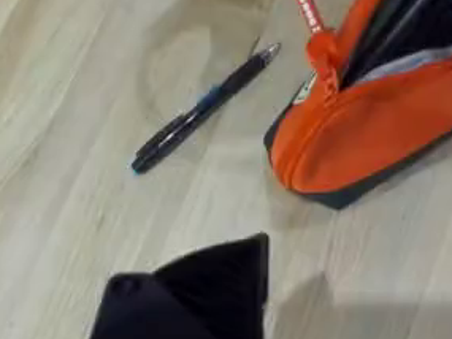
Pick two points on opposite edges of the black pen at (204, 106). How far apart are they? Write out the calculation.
Actual size ≈ 14.5 cm
Endpoints: (133, 169), (277, 43)
Size in the image = sqrt((277 - 133)^2 + (169 - 43)^2) = 191 px
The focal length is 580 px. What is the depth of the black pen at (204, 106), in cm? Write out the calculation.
Depth = focal length * actual size / size in the image = 580 * 14.5 / 191 = 44.0 cm
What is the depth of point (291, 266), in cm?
39.6
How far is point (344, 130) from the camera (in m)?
0.331
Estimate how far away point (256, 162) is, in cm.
42.2
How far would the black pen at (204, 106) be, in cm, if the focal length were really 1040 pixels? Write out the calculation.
Depth = focal length * actual size / size in the image = 1040 * 14.5 / 191 = 79.0 cm
